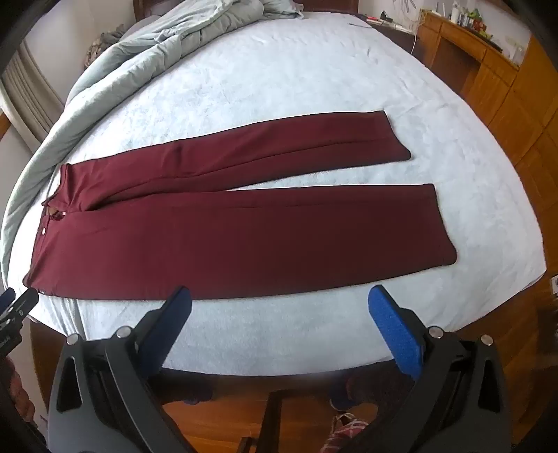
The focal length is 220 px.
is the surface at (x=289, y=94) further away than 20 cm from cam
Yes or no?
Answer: Yes
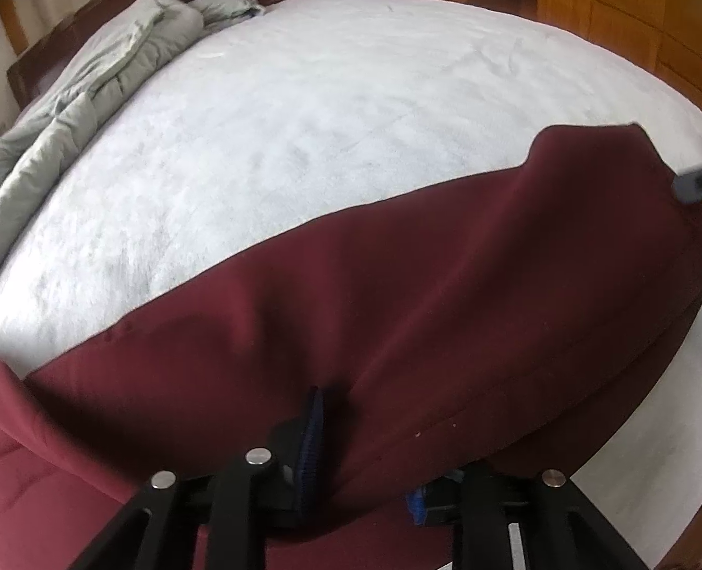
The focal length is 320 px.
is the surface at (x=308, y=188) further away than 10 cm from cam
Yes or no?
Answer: Yes
